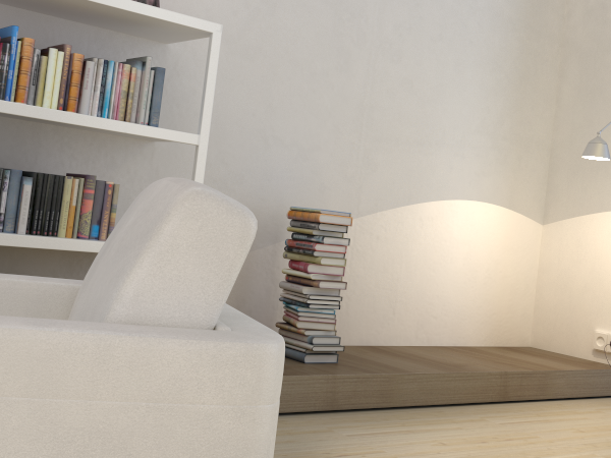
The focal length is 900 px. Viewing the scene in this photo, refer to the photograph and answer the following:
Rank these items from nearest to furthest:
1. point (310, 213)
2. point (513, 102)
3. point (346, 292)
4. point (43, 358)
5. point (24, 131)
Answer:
point (43, 358), point (24, 131), point (310, 213), point (346, 292), point (513, 102)

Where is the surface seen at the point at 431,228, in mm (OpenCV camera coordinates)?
(721, -4, 5157)

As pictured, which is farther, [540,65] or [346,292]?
[540,65]

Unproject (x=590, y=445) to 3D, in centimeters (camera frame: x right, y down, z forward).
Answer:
(120, 91, 382)

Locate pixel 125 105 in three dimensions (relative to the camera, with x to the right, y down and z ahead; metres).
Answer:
(-0.70, -0.48, 3.53)

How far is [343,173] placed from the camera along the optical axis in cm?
473

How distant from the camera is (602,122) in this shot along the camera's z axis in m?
5.47

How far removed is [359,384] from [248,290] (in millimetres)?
788

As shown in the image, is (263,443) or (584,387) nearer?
(263,443)

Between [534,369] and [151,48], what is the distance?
253 cm

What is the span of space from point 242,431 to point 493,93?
4150mm

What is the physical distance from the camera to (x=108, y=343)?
59.9 inches

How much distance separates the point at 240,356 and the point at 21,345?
0.37 meters

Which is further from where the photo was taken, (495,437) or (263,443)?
(495,437)

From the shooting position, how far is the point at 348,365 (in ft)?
13.6

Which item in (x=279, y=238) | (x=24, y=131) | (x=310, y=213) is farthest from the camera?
(x=279, y=238)

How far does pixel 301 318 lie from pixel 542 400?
1.51m

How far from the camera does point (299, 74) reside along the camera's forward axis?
177 inches

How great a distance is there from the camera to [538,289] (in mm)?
5759

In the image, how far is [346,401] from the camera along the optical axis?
3.92 metres

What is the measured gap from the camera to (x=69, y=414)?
151 centimetres

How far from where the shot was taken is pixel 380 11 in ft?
15.7

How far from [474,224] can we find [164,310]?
3905 mm
